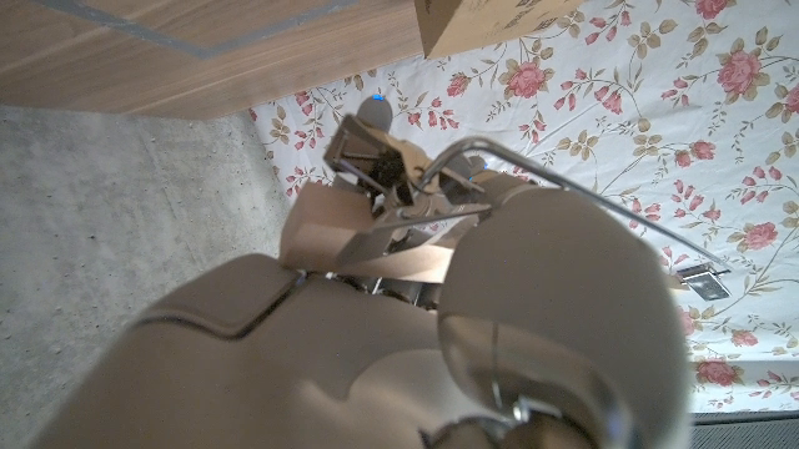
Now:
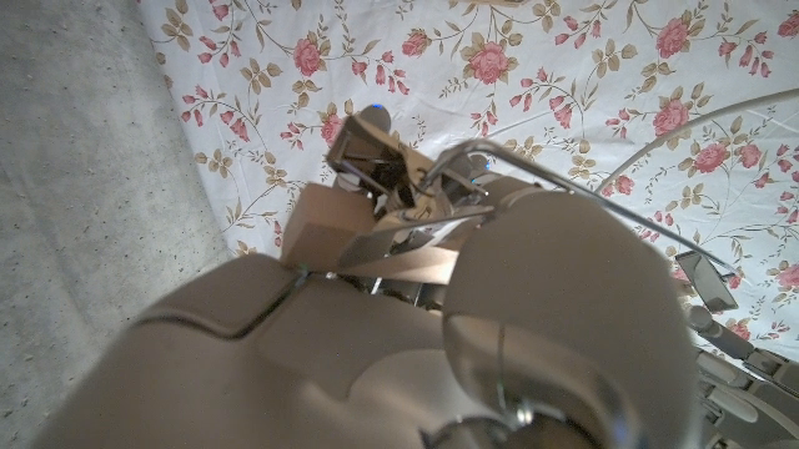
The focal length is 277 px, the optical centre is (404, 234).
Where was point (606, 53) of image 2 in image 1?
[642, 35]
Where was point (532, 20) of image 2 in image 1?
[559, 33]
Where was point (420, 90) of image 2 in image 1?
[468, 121]
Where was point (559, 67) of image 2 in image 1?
[597, 62]
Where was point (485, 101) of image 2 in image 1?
[529, 113]
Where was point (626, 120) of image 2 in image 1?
[684, 87]
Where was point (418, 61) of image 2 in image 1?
[463, 98]
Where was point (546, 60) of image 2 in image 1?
[581, 60]
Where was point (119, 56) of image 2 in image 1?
[242, 162]
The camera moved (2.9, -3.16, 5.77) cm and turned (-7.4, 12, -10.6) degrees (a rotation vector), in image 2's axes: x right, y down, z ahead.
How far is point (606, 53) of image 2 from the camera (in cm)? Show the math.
Match in image 1: (642, 35)
Lens distortion: small, but non-square pixels can throw off triangulation
Depth by eye ≈ 45.1 cm
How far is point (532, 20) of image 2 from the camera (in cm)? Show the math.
Match in image 1: (559, 33)
Lens distortion: small, but non-square pixels can throw off triangulation
Depth by eye ≈ 43.7 cm
